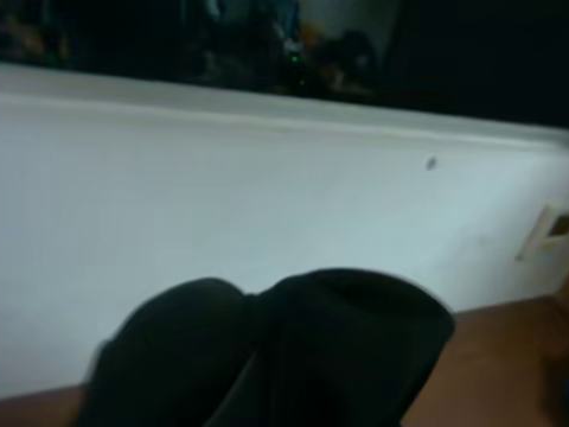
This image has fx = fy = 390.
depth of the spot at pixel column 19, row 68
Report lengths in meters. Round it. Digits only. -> 0.37
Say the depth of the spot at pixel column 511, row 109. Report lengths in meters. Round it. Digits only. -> 0.61
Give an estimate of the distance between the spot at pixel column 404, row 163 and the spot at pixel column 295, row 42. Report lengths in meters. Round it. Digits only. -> 0.22
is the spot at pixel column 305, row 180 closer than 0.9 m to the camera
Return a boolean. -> true
